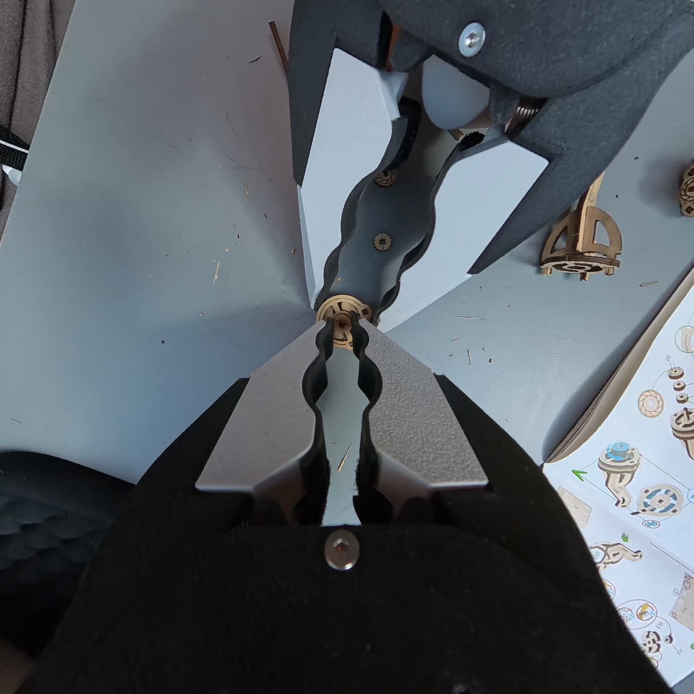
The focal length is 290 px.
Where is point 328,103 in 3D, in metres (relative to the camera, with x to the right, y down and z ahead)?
(-0.006, -0.077, 0.092)

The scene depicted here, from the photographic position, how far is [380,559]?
1.93 inches

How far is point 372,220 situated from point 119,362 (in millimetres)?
164

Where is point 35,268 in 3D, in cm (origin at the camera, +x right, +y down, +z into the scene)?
(-17.3, -4.4, 16.2)

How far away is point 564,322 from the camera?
0.544 ft

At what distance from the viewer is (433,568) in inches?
1.89

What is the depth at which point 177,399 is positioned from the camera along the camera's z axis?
168mm

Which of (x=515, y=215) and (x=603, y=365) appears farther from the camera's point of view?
(x=603, y=365)

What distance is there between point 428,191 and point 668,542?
24.5 cm

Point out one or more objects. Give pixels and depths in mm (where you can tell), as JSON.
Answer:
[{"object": "open instruction booklet", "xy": [638, 488], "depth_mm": 160}, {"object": "built wooden sub-assembly", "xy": [578, 240], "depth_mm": 143}, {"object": "small disc", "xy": [385, 176]}]

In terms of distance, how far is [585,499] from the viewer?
0.557ft

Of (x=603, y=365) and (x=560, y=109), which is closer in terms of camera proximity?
(x=560, y=109)

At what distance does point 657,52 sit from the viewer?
65 millimetres

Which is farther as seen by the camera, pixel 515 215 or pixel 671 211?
pixel 671 211

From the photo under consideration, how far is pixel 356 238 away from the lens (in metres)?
0.162

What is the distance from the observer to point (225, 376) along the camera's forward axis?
0.168 meters

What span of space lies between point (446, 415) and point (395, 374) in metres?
0.022

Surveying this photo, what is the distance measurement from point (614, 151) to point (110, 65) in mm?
232
